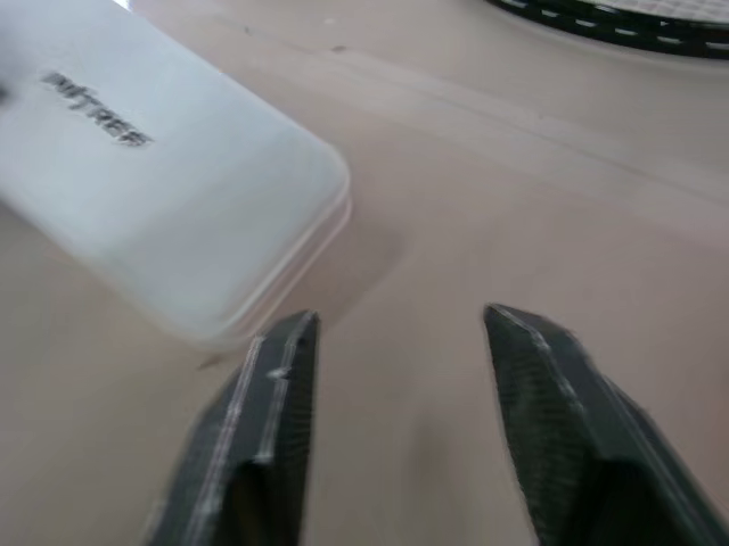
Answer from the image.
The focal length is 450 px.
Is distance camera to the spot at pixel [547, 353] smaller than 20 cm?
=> Yes
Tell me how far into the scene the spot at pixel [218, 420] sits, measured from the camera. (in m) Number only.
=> 0.063
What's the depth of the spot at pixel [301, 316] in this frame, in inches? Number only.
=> 3.5
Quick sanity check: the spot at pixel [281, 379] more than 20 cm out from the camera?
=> No
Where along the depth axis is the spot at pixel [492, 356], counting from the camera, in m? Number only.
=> 0.100
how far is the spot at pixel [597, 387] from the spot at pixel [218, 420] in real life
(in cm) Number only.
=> 5.5
